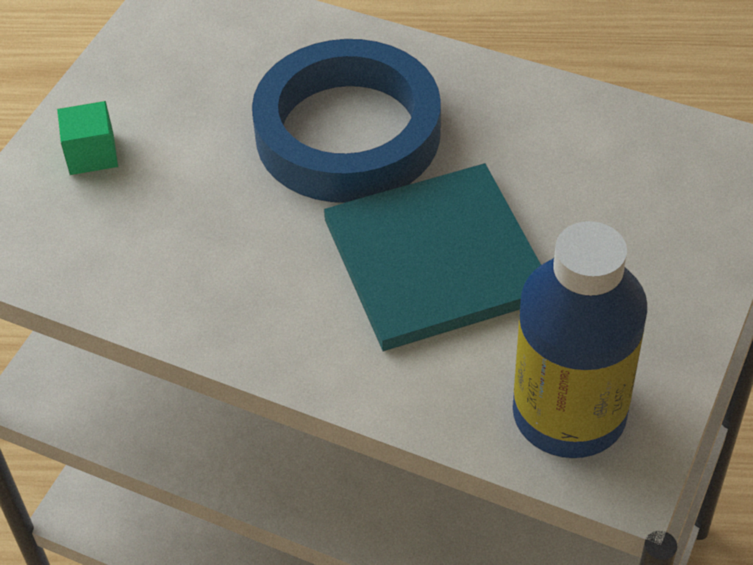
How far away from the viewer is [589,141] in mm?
835

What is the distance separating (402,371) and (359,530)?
0.480ft

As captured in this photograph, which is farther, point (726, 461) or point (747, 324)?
point (726, 461)

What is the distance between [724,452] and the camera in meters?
1.074

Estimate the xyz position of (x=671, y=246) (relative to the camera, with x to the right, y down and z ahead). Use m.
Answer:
(0.156, -0.019, 0.786)

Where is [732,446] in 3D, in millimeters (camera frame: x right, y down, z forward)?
(256, 118, 1069)

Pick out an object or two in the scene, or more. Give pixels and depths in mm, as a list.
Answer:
- block (87, 137): 810 mm
- tile (433, 255): 774 mm

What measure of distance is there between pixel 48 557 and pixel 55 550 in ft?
0.561

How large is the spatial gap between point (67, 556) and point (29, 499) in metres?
0.210

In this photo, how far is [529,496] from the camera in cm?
69.5

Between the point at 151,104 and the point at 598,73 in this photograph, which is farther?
the point at 598,73

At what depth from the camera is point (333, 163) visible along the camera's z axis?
797 mm

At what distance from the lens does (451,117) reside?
850 mm

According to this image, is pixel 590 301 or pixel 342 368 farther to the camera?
pixel 342 368

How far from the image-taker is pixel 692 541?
115.6 cm

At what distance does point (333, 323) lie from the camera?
761 mm

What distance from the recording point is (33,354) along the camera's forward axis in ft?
3.056

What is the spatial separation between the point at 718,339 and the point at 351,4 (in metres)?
0.917
